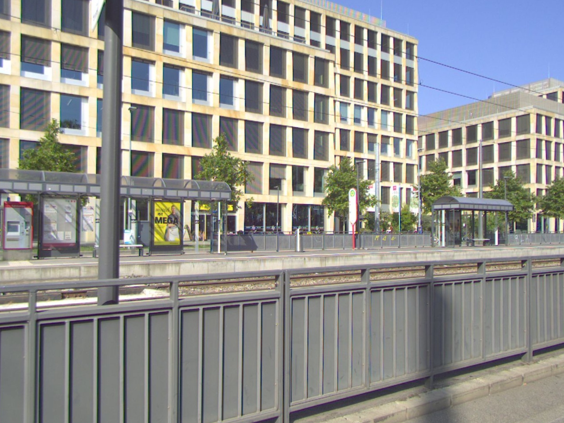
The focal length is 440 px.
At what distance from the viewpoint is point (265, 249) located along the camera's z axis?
717 inches

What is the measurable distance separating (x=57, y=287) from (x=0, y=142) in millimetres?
25892

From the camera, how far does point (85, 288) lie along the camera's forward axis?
9.63 m

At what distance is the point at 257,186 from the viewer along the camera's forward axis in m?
42.0

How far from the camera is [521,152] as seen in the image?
72298 mm

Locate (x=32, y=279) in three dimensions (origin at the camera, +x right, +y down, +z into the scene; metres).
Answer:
(-6.68, 1.75, 11.07)

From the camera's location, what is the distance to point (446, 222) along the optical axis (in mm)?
28573

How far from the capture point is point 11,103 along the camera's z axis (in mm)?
29545

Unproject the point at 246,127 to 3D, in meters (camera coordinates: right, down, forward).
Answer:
(-3.46, -7.70, 41.51)

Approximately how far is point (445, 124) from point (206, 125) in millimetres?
57250

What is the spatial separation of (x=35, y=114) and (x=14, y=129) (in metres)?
1.88

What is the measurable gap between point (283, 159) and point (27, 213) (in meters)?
31.1

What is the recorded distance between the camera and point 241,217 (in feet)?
133

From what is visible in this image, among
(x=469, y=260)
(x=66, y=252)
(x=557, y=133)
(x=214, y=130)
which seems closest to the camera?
(x=66, y=252)

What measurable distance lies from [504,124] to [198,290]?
76.4 m

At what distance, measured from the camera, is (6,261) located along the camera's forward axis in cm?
1153

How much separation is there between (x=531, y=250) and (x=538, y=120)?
55637mm

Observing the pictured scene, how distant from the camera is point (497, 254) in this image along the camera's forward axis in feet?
73.9

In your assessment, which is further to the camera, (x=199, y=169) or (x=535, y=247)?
(x=199, y=169)

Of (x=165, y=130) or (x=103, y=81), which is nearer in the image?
(x=103, y=81)

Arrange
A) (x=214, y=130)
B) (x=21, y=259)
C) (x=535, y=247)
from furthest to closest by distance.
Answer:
1. (x=214, y=130)
2. (x=535, y=247)
3. (x=21, y=259)

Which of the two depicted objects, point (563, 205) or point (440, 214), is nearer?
point (440, 214)

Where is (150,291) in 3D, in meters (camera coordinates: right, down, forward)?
(-3.03, 1.78, 9.75)
